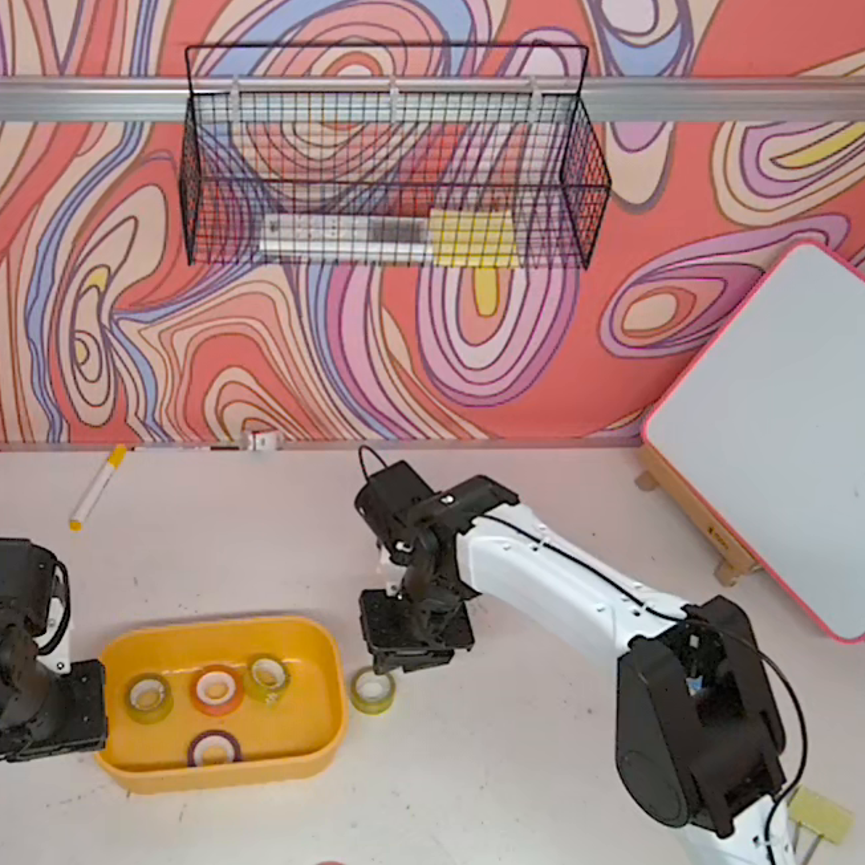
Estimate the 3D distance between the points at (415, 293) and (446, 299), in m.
0.037
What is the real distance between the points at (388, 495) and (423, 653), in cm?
16.0
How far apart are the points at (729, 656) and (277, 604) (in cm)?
55.4
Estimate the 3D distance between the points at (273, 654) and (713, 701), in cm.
48.5
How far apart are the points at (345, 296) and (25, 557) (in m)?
0.557
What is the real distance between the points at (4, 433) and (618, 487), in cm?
77.7
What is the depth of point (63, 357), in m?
1.163
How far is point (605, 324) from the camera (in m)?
1.140
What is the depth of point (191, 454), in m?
1.229
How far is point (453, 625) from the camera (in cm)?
88.4
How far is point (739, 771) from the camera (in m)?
0.611
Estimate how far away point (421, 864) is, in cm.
89.7
